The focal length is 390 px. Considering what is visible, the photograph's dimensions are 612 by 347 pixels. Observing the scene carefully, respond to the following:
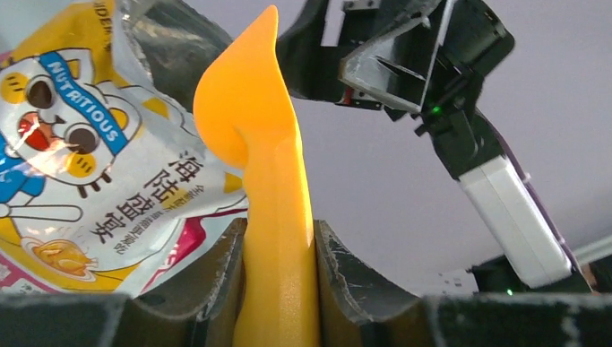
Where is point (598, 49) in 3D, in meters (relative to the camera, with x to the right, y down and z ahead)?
(0.490, -0.207, 0.671)

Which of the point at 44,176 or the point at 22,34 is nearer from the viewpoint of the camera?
the point at 44,176

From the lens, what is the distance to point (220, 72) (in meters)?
0.170

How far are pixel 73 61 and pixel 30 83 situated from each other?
36 millimetres

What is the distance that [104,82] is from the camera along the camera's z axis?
30.3cm

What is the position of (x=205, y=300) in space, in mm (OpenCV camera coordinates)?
(-20, 25, 74)

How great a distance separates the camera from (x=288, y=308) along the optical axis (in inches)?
4.17

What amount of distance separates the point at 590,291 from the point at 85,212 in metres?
0.525

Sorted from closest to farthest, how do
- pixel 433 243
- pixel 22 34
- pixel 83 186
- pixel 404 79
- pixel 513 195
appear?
pixel 404 79, pixel 83 186, pixel 513 195, pixel 22 34, pixel 433 243

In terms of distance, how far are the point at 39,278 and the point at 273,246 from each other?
0.989ft

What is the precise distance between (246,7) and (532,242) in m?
0.683

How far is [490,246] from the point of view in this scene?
805 mm

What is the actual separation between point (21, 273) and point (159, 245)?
11.8 cm

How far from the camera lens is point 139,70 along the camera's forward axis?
273 millimetres

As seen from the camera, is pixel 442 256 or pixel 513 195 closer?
pixel 513 195

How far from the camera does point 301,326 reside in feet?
0.341

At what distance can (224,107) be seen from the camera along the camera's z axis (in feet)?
0.535

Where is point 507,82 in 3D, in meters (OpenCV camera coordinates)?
(0.365, -0.164, 0.719)

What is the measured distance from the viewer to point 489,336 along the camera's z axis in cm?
3.2

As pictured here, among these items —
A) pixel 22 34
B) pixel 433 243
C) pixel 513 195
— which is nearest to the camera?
pixel 513 195

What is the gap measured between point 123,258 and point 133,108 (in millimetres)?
128

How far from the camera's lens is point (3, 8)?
0.545 meters
